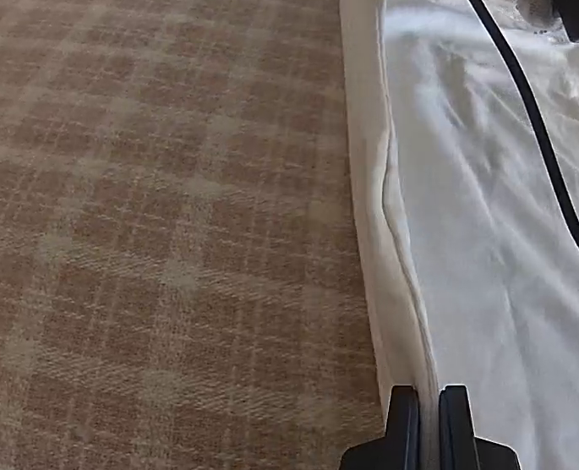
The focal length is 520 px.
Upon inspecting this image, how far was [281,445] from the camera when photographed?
0.472 ft

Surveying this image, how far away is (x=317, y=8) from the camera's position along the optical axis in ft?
0.993

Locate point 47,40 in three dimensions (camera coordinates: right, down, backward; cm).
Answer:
(-13.3, -10.0, -24.1)

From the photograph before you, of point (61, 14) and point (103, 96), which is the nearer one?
point (103, 96)

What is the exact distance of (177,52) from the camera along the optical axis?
0.249m

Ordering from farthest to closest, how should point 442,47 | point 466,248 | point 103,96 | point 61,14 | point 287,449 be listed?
point 442,47 > point 61,14 > point 103,96 > point 466,248 > point 287,449

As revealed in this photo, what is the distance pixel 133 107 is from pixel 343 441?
0.529 ft

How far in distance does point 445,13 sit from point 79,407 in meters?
0.313

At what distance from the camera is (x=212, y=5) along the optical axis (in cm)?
28.3

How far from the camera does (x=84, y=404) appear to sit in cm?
14.1

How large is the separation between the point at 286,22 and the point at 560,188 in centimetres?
17.8

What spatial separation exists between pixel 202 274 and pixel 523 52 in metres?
0.275

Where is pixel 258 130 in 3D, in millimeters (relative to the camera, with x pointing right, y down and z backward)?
(-15, -44, -222)

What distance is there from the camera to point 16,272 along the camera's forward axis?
0.163 meters

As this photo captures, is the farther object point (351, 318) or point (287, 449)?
point (351, 318)

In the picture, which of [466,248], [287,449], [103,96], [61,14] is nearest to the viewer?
[287,449]

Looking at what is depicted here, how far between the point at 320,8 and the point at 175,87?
12.2 cm

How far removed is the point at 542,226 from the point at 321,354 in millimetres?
124

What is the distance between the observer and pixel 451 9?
32.7 cm

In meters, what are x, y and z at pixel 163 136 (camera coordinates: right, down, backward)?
(-0.054, -0.040, -0.211)

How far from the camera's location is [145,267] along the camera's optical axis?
0.567 ft

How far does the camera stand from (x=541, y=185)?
0.769 ft

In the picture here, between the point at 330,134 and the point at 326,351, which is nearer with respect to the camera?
the point at 326,351
